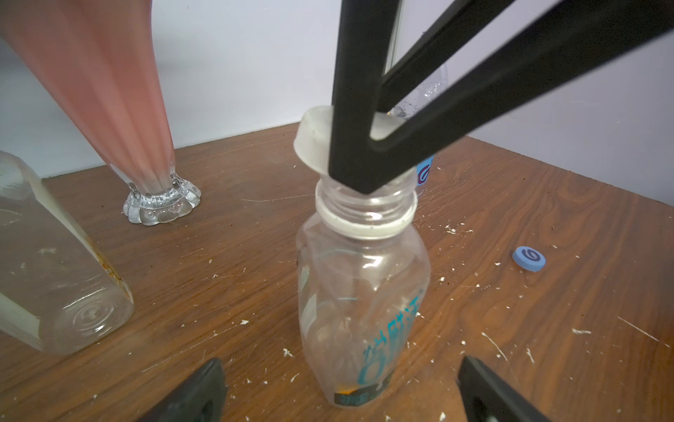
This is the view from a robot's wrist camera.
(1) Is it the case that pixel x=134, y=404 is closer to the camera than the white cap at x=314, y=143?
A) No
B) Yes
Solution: A
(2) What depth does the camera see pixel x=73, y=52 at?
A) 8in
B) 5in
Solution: A
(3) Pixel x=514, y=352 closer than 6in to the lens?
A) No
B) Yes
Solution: A
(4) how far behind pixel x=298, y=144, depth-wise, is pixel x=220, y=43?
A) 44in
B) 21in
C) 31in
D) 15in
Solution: D
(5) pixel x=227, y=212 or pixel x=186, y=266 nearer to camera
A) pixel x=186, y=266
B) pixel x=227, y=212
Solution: A
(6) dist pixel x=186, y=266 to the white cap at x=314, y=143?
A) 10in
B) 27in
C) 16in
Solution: A
